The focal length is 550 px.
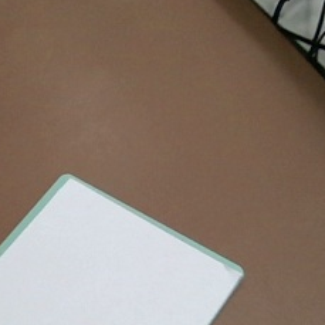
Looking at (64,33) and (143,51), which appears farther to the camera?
(64,33)

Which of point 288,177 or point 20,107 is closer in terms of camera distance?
point 288,177

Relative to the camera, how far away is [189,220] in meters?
0.536

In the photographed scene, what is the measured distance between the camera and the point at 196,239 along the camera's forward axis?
0.523m

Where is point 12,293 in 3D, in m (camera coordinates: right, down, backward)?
(-0.145, 0.127, -0.512)

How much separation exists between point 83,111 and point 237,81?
0.582 ft

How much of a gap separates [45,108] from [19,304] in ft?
0.835

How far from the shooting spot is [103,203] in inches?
22.12

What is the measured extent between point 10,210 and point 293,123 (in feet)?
1.006

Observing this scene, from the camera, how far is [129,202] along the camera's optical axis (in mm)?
560

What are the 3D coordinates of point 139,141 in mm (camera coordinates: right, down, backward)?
(-26, -23, -607)

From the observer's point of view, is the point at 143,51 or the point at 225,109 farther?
the point at 143,51

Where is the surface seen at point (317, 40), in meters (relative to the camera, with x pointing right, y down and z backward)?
(0.165, -0.132, -0.646)

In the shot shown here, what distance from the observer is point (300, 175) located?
0.551 m

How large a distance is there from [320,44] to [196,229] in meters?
0.252

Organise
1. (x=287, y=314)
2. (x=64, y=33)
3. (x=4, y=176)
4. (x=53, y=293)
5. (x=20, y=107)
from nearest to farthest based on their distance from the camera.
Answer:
1. (x=287, y=314)
2. (x=53, y=293)
3. (x=4, y=176)
4. (x=20, y=107)
5. (x=64, y=33)

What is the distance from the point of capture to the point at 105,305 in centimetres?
49.2

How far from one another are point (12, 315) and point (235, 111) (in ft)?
1.034

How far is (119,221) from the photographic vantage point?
0.545 meters

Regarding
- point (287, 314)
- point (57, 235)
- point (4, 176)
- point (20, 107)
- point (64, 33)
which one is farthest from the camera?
point (64, 33)

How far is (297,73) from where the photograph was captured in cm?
63.2

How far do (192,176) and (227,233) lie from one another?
0.075 meters

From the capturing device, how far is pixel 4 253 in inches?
21.30
